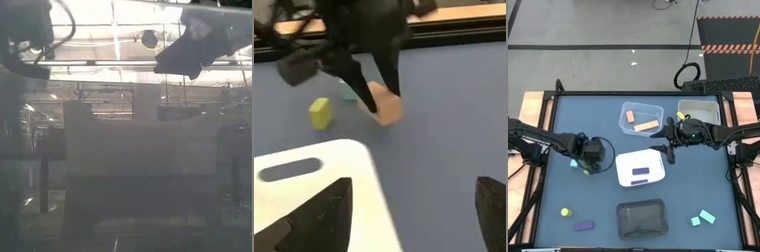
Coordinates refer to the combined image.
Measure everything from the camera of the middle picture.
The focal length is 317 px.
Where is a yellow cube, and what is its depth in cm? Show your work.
Location: (320, 112)
Edge pixels: (318, 98), (323, 129)
Apparent span = √((323 − 318)² + (129 − 98)²) = 31 px
Physical span ≈ 4.0 cm
Depth = focal length × physical span / apparent span = 317 × 4.0 / 31 = 40.9 cm
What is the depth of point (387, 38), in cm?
30.5
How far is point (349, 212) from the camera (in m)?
0.096
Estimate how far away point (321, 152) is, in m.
0.276
